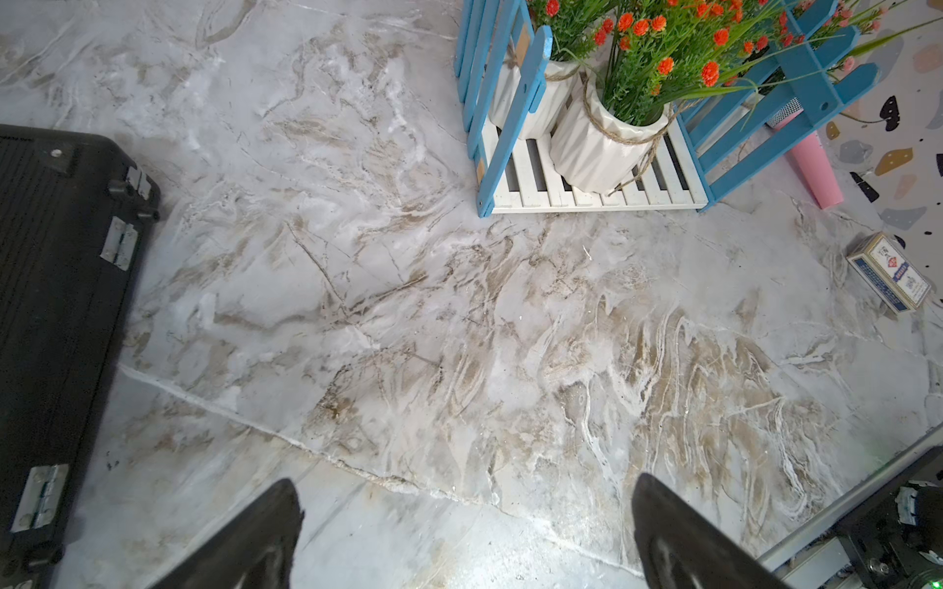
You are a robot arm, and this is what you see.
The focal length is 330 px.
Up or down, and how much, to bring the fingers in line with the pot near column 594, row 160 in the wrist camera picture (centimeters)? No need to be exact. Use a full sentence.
In the gripper frame, the vertical correction needed to align with the pot near column 594, row 160 is 6 centimeters up.

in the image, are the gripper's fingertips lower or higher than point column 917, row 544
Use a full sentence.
The gripper's fingertips are higher in the image.

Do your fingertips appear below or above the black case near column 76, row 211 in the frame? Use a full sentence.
In the frame, the fingertips are below the black case near column 76, row 211.

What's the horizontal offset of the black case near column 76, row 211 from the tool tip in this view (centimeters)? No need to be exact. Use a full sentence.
To line the gripper up with the black case, it needs to move 26 centimeters to the left.

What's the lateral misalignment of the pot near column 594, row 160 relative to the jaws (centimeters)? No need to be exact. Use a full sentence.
The off-center distance of the pot near column 594, row 160 from the gripper centerline is 12 centimeters to the right.

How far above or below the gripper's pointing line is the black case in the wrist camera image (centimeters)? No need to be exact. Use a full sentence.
The tool-frame vertical offset from the gripper line to the black case comes out to 4 centimeters up.

